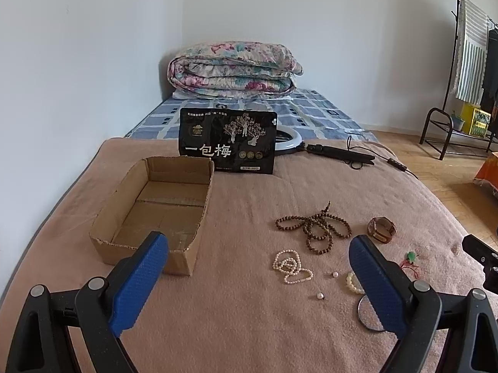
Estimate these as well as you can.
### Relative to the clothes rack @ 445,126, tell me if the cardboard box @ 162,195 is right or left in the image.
left

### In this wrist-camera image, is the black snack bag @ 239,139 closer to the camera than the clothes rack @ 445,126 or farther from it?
closer

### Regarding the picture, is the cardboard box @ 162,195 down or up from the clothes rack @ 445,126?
down

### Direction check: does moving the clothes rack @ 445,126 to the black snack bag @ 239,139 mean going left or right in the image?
left

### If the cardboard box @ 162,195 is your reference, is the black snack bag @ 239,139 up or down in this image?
up

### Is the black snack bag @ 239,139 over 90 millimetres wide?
yes

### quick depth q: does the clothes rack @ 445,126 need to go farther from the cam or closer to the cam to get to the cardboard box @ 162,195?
closer

